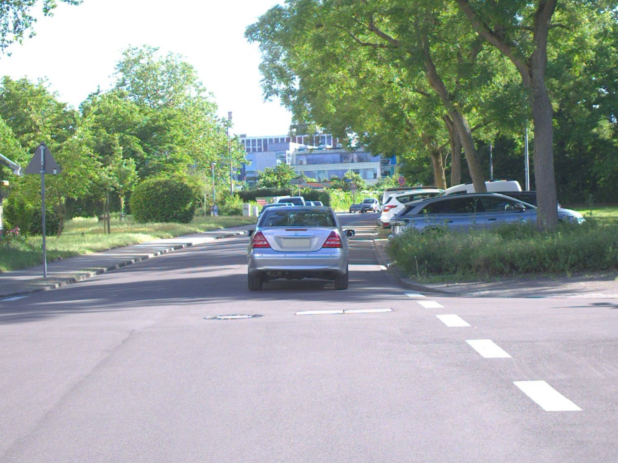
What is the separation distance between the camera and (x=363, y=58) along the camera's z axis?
48176mm

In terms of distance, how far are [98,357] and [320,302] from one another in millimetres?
7414

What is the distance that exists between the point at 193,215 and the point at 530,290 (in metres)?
58.0

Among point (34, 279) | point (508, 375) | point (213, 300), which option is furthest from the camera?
point (34, 279)

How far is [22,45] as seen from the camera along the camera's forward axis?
36636 millimetres

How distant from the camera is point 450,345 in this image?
1444 cm

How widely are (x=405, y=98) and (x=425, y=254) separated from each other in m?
28.3

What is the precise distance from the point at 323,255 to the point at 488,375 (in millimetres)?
10558

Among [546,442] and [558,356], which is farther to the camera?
[558,356]

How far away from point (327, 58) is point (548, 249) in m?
23.4

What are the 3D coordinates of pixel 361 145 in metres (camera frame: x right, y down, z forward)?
(2.64, -4.30, 71.03)

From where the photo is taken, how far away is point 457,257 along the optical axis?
26.1 m

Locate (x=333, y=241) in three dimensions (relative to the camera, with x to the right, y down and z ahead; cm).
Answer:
(39, 17, 2258)

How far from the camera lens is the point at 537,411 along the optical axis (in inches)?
397

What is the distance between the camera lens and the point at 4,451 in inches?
347

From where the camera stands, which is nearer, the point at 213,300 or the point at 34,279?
the point at 213,300

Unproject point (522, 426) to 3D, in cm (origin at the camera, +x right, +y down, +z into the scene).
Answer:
(141, 128, 939)

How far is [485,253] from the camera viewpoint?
25544mm

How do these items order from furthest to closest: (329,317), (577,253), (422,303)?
(577,253) > (422,303) > (329,317)

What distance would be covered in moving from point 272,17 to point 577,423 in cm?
3741

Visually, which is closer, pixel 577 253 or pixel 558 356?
pixel 558 356

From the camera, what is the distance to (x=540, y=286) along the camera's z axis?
23.3m

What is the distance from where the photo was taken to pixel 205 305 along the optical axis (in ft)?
69.2
